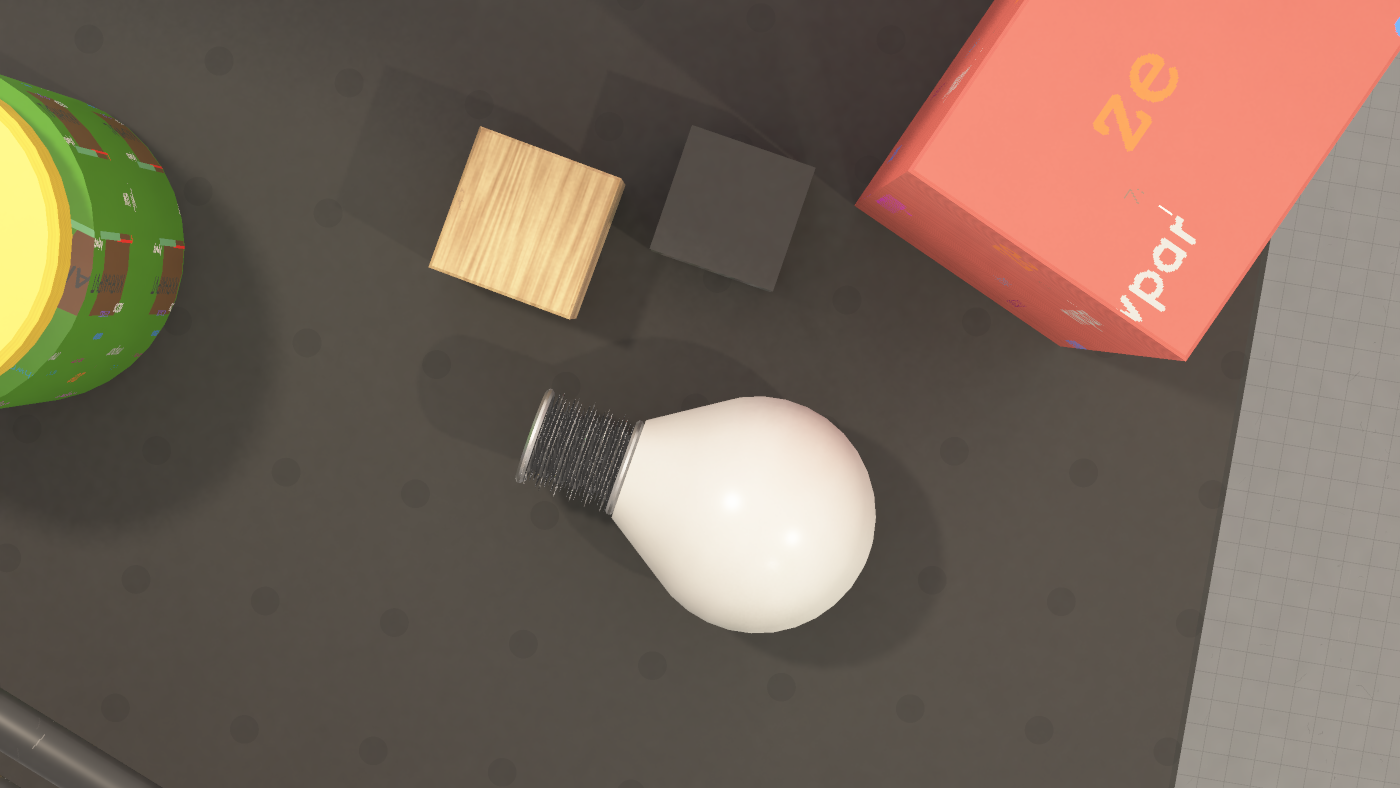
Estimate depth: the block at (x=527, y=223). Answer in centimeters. 63.4 cm
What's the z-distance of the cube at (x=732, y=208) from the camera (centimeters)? 63.8 cm
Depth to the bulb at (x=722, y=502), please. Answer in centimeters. 61.6 cm
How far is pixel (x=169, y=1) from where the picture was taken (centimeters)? 66.9 cm
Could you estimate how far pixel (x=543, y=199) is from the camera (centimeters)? 63.4 cm
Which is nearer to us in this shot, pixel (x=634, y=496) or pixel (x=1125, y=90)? pixel (x=1125, y=90)
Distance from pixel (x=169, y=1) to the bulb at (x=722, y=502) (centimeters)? 20.0 cm
